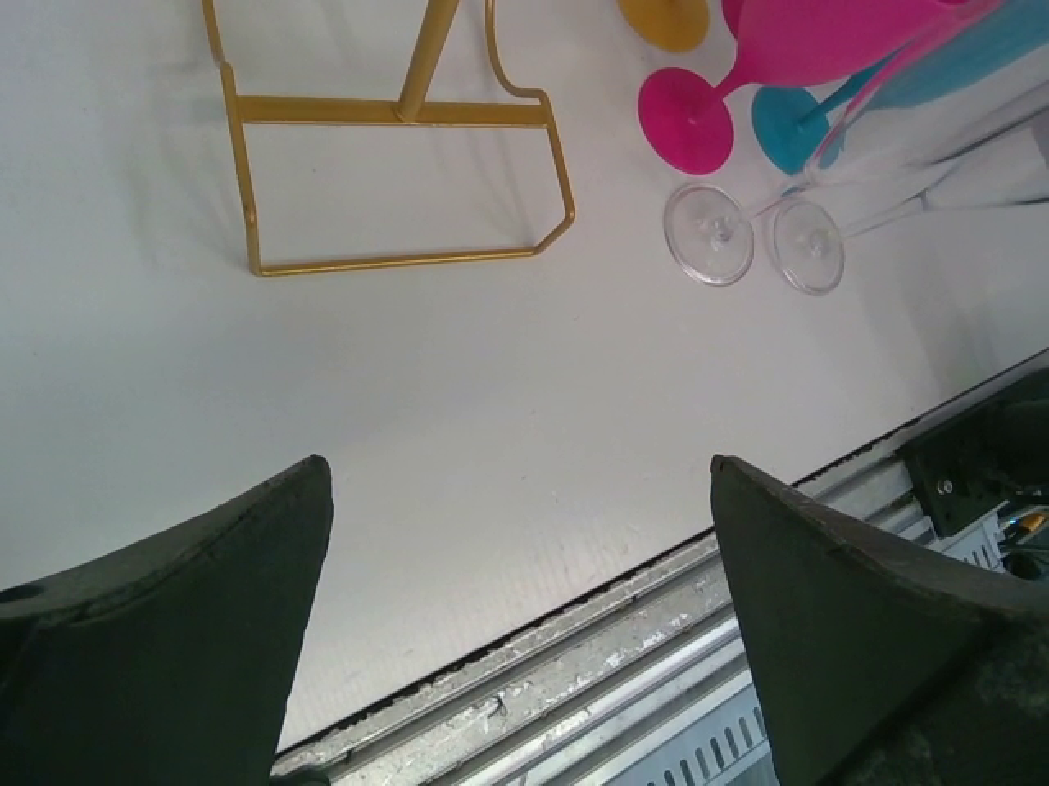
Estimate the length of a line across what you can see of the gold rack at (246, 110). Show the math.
Physical size: about 15.0 cm
Edge pixels: (232, 139), (552, 114)
Apparent size = sqrt((552 - 232)^2 + (139 - 114)^2) = 321 px
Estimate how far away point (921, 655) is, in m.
0.070
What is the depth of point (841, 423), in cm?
43.0
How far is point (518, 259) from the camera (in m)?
0.354
